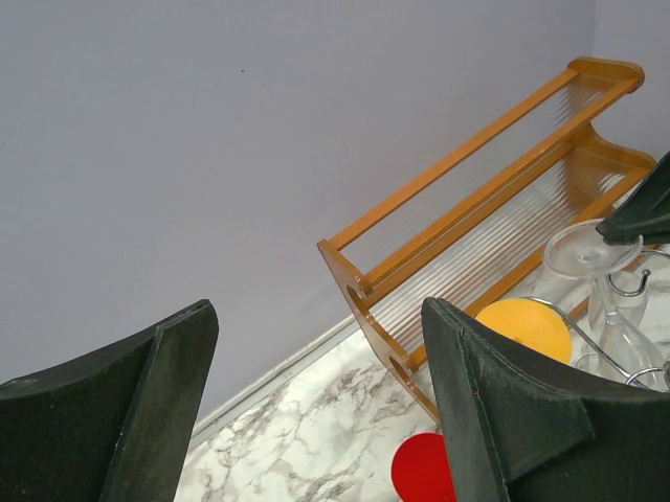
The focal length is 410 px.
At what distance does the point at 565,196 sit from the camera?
2.547ft

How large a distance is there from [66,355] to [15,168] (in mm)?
273

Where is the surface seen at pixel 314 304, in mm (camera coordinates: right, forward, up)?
(-45, 767, -90)

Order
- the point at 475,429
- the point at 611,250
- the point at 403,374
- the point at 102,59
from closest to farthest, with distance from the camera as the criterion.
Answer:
the point at 475,429, the point at 611,250, the point at 102,59, the point at 403,374

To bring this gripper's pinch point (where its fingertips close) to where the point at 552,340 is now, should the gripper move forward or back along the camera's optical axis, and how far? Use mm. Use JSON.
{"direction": "forward", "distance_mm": 163}

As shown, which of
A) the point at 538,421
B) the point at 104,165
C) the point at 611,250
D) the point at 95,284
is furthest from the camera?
the point at 95,284

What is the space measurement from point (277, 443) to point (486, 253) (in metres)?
0.515

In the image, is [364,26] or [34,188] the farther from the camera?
[364,26]

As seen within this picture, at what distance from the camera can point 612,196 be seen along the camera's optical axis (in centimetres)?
60.5

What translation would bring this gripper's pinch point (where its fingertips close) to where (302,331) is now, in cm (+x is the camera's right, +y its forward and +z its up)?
(-6.3, 63.6, -12.4)

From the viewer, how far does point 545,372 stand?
0.261 ft

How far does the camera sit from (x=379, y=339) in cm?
57.9

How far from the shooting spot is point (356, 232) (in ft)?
1.763

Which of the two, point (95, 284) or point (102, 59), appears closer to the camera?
point (102, 59)

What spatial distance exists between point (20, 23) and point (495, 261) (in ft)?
2.449

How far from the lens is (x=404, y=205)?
0.559 meters

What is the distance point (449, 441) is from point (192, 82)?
19.24 inches

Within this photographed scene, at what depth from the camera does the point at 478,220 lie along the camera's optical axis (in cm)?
66.2

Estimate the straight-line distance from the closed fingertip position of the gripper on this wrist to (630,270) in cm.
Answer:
31.5

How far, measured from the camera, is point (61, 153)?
449 millimetres

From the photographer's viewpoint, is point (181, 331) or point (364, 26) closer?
point (181, 331)

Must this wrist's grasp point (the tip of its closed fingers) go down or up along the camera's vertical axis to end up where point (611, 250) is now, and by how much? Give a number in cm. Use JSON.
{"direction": "up", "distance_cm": 2.3}

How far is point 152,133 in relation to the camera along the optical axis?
0.485 meters

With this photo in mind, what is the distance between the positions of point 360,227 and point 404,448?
0.270 m

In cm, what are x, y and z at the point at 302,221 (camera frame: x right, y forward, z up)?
(-5.9, 65.7, 5.6)

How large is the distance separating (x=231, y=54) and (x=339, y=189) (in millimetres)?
256

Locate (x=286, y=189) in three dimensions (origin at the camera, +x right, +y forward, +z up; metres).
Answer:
(-0.079, 0.614, 0.100)
